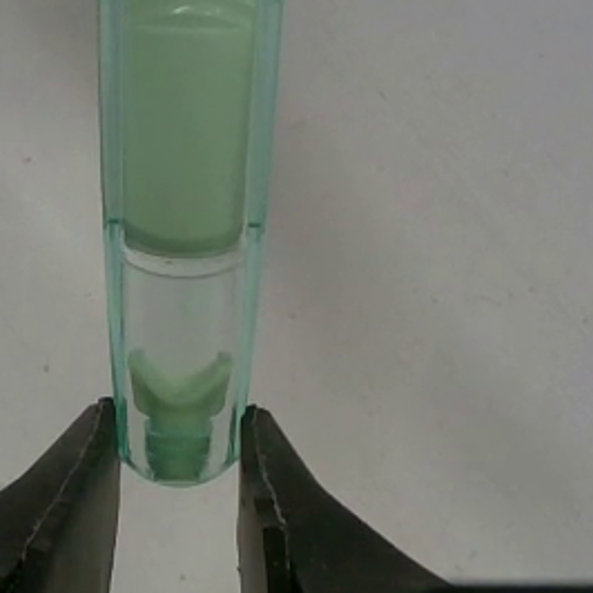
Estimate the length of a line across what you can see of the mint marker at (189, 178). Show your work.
Physical span ~ 2.6 cm
Edge pixels: (103, 178), (268, 178)
Apparent span = 268 - 103 = 165 px
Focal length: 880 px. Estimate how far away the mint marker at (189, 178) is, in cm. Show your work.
Distance from the camera = focal length * physical span / apparent span = 880 * 2.6 / 165 = 13.9 cm
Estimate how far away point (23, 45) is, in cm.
39.6
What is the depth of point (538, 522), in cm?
32.6
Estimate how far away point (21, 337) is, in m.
0.349
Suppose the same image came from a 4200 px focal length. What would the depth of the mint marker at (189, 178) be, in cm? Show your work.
Distance from the camera = focal length * physical span / apparent span = 4200 * 2.6 / 165 = 66.2 cm
